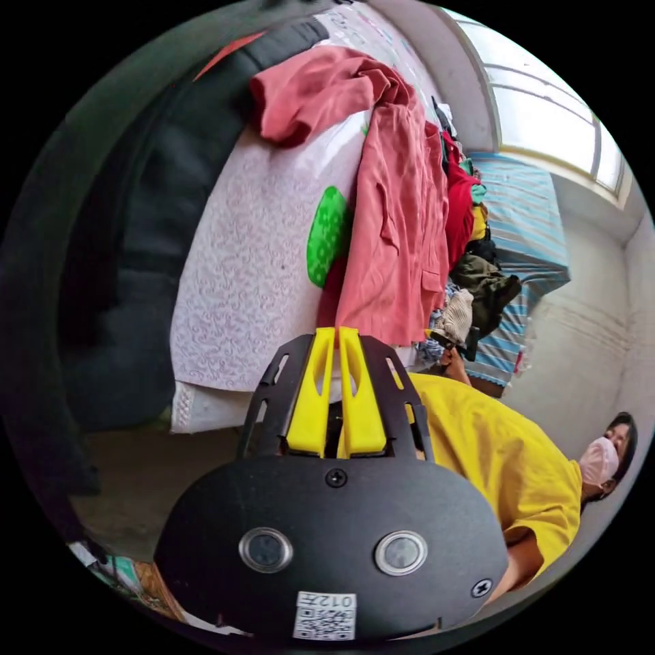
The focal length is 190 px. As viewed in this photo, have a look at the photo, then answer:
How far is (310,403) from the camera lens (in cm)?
7.6

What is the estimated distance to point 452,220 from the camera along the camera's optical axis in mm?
623

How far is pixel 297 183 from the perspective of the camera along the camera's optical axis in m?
0.138

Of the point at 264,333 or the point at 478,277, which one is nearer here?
the point at 264,333

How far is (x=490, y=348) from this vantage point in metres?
1.028

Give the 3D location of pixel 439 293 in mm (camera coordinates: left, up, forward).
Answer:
(-401, 141, 617)

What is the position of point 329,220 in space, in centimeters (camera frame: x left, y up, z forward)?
(-0.1, 11.6, 17.9)

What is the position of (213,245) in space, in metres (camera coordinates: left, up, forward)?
(0.081, 0.061, 0.112)

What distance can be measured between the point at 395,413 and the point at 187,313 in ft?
0.454

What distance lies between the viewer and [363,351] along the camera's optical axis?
10.3 cm

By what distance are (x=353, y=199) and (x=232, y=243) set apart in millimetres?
162

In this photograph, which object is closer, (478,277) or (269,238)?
(269,238)

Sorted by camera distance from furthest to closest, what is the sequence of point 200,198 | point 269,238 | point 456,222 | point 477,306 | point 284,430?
point 477,306 > point 456,222 > point 269,238 > point 200,198 > point 284,430

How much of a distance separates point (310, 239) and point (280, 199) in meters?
0.046

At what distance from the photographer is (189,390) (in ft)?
0.390

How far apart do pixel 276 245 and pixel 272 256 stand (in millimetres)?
10

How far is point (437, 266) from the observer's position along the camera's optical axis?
1.757 feet

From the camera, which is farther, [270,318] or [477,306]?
[477,306]

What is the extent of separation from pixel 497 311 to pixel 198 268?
134.8cm

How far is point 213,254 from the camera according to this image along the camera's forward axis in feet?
0.374

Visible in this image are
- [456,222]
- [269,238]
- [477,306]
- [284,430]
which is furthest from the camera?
[477,306]

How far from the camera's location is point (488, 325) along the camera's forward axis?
94.9cm

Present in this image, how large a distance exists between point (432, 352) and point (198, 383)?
772 millimetres
